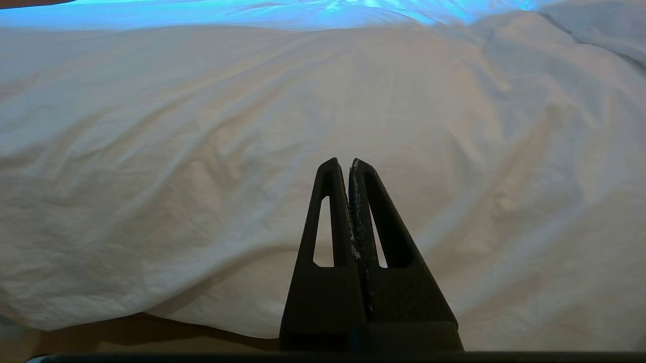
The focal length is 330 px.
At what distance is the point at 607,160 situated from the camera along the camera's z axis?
342mm

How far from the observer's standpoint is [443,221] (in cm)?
34.7

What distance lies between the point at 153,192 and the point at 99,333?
283 millimetres

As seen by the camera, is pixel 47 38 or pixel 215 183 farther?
pixel 47 38

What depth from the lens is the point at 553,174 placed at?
34.9 centimetres

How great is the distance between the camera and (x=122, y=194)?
0.38 metres

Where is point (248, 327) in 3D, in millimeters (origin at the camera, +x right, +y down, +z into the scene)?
(-95, 181, 403)

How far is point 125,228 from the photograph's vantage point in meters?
0.39

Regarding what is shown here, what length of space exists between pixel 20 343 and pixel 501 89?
768 millimetres

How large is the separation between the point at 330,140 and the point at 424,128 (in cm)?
10.3

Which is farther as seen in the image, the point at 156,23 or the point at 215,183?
the point at 156,23

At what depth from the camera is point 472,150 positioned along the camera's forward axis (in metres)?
0.34

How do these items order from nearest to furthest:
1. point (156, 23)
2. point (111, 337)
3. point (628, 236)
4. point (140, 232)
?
point (628, 236)
point (140, 232)
point (111, 337)
point (156, 23)

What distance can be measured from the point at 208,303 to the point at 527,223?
38.9cm

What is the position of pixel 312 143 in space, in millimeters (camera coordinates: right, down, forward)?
(-13, -42, 361)

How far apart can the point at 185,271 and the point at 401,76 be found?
1.174ft

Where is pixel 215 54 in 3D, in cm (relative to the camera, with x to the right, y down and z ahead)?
(-16.1, -18.8, 48.2)

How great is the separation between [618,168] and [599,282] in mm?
120

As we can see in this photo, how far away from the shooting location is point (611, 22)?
49.2 centimetres

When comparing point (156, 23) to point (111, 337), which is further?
point (156, 23)

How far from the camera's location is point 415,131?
35.6cm

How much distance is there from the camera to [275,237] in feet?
1.15

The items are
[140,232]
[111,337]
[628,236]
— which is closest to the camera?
[628,236]
